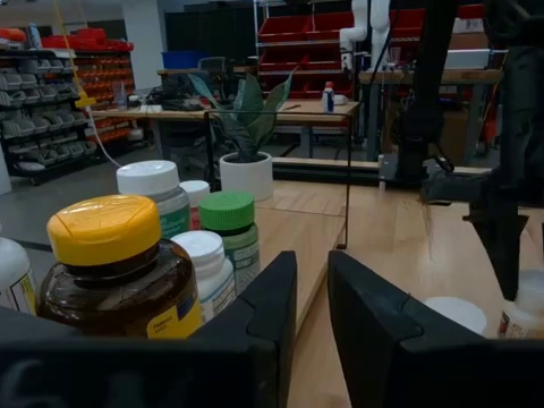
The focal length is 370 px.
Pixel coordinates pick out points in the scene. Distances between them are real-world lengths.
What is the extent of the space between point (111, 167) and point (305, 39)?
256.1 cm

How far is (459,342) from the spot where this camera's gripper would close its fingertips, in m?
0.055

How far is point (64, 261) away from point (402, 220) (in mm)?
521

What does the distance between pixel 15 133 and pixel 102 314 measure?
171.32 inches

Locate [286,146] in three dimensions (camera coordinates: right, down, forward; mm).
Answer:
(139, -548, 3529)

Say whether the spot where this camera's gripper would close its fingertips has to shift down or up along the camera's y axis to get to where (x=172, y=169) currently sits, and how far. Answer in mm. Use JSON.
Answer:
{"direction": "up", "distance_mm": 50}

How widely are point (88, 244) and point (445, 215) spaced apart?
567mm

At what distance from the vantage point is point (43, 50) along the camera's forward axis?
3.684 m

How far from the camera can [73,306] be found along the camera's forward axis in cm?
15.9

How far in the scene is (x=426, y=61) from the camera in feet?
1.903

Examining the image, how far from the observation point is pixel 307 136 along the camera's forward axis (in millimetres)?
3096

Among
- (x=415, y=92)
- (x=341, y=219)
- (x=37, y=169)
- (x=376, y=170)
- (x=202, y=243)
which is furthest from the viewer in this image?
(x=37, y=169)

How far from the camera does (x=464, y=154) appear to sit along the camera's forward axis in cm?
234.5

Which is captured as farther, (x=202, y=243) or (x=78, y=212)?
(x=202, y=243)

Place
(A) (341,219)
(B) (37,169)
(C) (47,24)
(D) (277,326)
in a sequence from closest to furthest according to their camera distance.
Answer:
(D) (277,326), (A) (341,219), (B) (37,169), (C) (47,24)

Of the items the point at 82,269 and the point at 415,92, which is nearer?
the point at 82,269

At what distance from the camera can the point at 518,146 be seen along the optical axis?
0.290 meters

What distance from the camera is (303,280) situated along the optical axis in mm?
349

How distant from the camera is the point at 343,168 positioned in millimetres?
817

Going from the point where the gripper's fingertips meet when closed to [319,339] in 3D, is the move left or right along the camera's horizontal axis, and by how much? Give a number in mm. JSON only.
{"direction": "right", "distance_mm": 30}

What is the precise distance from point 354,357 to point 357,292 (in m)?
0.016

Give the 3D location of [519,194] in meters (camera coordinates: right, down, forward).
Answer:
(0.199, -0.008, 0.286)

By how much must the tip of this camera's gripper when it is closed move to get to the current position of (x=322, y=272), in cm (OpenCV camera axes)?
(3.7, 4.9, 25.8)

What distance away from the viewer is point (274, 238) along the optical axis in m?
0.436

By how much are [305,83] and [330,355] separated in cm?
362.0

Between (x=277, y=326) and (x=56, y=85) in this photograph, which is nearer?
(x=277, y=326)

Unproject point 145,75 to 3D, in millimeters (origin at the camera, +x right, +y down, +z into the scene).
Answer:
(-1620, -1654, 4775)
